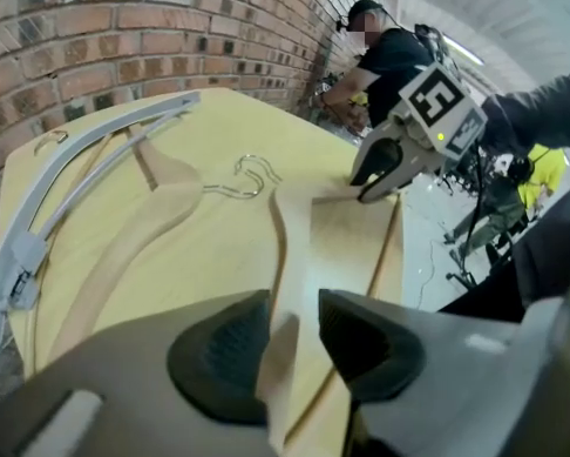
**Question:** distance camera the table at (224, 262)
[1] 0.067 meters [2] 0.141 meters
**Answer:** [2]

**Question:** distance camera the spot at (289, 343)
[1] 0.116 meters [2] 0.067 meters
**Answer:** [1]

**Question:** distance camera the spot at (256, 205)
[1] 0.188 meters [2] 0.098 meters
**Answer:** [1]

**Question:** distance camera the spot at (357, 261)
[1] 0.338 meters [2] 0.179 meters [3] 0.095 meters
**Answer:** [2]

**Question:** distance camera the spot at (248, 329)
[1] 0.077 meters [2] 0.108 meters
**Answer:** [1]

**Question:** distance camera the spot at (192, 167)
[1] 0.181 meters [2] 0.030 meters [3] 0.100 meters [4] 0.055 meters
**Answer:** [1]

